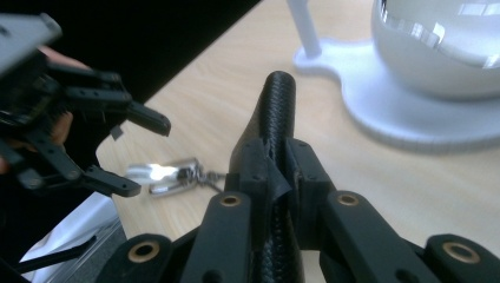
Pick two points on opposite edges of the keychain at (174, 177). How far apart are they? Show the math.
Real size ≈ 4.0 cm
Endpoints: (173, 163), (176, 193)
Size in pixels = √((176 - 173)² + (193 - 163)²) = 30 px
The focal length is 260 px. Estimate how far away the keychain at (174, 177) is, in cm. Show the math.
Depth = focal length × real size / size in pixels = 260 × 4.0 / 30 = 34.7 cm
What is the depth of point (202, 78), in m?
0.466
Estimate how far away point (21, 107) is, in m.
0.196
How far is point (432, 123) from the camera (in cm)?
20.5
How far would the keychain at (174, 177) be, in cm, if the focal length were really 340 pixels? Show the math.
Depth = focal length × real size / size in pixels = 340 × 4.0 / 30 = 45.3 cm
